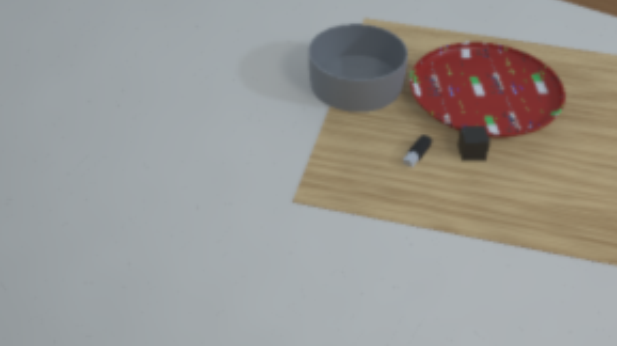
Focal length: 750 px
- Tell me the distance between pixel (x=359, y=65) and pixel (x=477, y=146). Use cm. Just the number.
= 21
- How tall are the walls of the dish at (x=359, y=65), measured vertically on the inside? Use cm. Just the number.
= 4
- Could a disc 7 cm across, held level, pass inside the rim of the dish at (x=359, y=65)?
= yep
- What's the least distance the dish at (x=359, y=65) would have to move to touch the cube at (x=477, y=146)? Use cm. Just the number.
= 10
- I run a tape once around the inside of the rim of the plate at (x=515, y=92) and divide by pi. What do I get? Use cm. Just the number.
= 18
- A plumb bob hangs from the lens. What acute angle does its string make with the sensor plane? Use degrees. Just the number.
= 44
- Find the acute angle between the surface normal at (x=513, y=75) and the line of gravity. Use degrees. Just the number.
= 1
